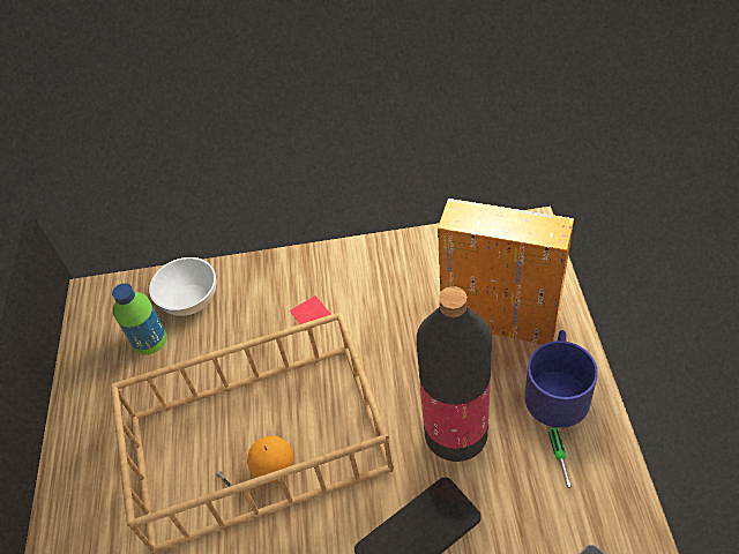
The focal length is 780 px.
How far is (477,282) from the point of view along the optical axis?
109.8 centimetres

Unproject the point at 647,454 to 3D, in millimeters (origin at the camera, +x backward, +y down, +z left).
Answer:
(-1699, 385, -603)

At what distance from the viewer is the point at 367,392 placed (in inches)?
40.55

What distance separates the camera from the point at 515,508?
3.323 feet

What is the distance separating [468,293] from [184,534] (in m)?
0.50

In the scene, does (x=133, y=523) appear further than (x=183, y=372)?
No

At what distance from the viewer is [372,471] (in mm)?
1052

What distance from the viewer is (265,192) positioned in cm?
232.7

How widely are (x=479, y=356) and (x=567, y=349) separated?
0.25m

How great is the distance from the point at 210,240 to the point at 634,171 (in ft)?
4.02

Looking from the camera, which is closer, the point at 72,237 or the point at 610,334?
the point at 610,334

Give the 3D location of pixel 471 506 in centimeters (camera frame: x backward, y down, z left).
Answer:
(-101.2, 29.7, -13.2)

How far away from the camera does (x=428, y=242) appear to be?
1312 mm

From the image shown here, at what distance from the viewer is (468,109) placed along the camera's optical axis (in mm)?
2474

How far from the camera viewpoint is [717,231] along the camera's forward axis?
206.7 cm

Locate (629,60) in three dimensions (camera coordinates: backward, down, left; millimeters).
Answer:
(-2548, -706, -849)

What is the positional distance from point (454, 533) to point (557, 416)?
0.21m

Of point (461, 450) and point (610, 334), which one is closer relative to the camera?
point (461, 450)

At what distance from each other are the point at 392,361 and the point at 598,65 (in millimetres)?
1753

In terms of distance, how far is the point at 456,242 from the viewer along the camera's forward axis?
1.05 meters

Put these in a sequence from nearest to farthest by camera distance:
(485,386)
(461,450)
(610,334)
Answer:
1. (485,386)
2. (461,450)
3. (610,334)

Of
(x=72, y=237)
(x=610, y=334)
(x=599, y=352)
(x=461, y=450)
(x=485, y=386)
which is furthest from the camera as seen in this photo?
(x=72, y=237)

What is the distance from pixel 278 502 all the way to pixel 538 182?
4.799ft
